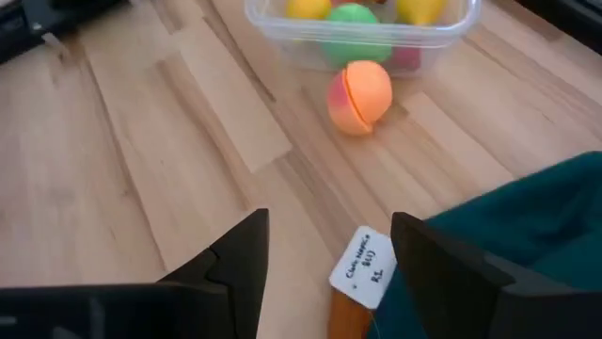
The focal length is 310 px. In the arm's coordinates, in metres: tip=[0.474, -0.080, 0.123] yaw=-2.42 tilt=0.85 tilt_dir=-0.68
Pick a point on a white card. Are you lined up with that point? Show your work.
White card: pixel (362, 273)
Spot straight below the gripper: (345, 273)
Error right in the image ≈ 0.012 m
Error up in the image ≈ 0.000 m
Image right, in the arm's axes = (cos(yaw), sin(yaw)) = (cos(-2.42), sin(-2.42)) = (-0.751, -0.661)
Image up, in the arm's axes = (-sin(yaw), cos(yaw)) = (0.661, -0.751)
Move = error right · image right + error up · image up = 0.012 · (-0.751, -0.661) + 0.000 · (0.661, -0.751) = (-0.009, -0.008) m
Target = tip + move = (0.474, -0.080) + (-0.009, -0.008) = (0.465, -0.088) m
Length of the move = √((-0.009)² + (-0.008)²) = 0.012 m
Lined up (within 0.02 m)? 0.012 < 0.02, so yes
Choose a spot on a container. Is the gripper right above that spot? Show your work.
Container: pixel (299, 37)
Spot straight below the gripper: (345, 273)
Error right in the image ≈ -0.020 m
Error up in the image ≈ 0.167 m
Image right, in the arm's axes = (cos(yaw), sin(yaw)) = (cos(-2.42), sin(-2.42)) = (-0.751, -0.661)
Image up, in the arm's axes = (-sin(yaw), cos(yaw)) = (0.661, -0.751)
Move = error right · image right + error up · image up = -0.020 · (-0.751, -0.661) + 0.167 · (0.661, -0.751) = (0.125, -0.112) m
Target = tip + move = (0.474, -0.080) + (0.125, -0.112) = (0.599, -0.192) m
Length of the move = √(0.125² + (-0.112)²) = 0.168 m
Lined up (within 0.02 m)? 0.168 ≥ 0.02, so no
